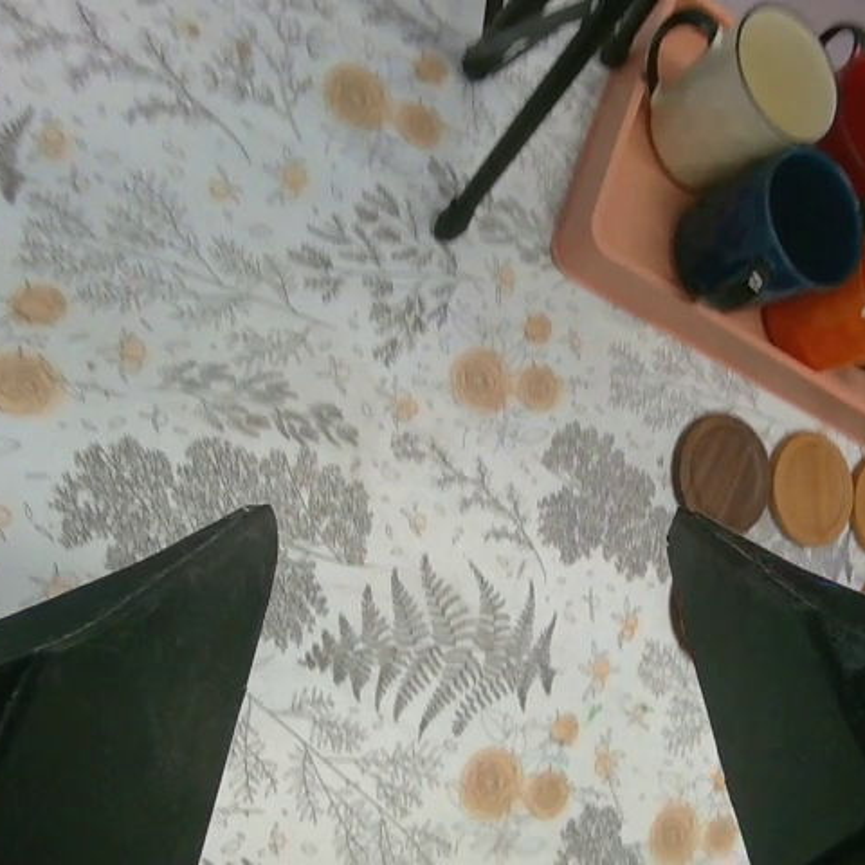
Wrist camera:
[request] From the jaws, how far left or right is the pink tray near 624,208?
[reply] Right 96 mm.
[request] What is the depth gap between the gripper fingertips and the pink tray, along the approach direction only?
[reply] 340 mm.
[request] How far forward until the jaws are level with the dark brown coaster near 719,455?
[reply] 233 mm.
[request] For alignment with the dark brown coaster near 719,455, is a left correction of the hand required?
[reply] No.
